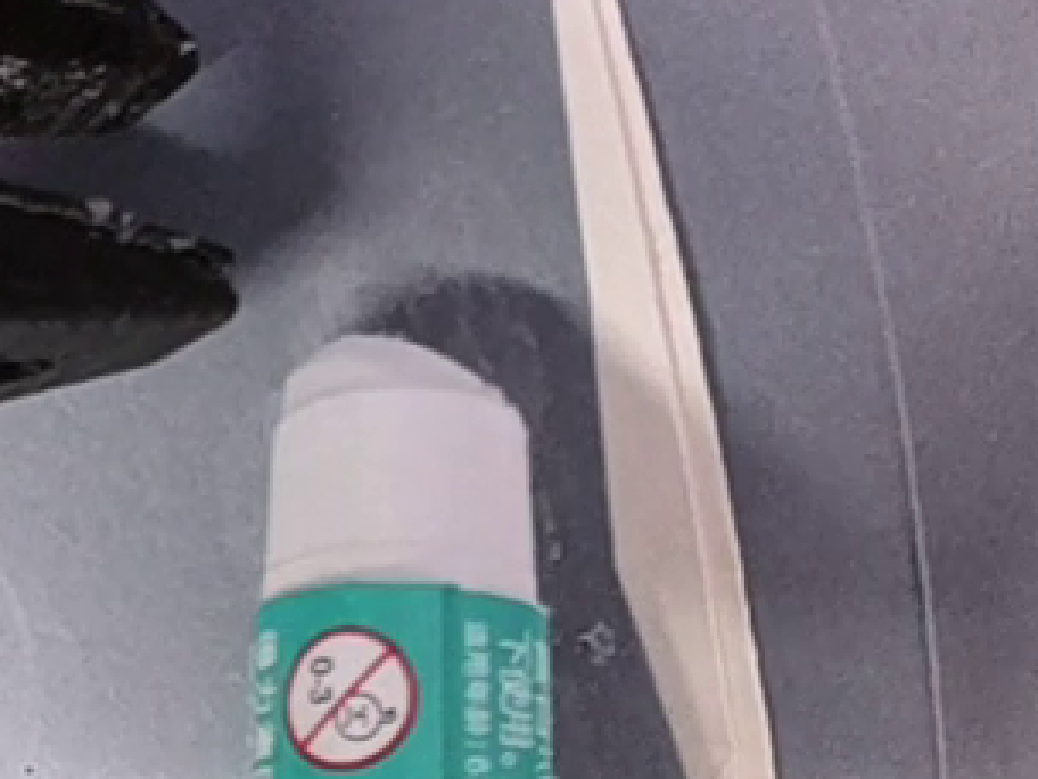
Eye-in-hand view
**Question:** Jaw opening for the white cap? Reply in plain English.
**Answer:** I'd say 20 millimetres.

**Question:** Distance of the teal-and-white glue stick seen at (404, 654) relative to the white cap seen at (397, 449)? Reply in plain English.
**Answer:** Close to 16 millimetres.

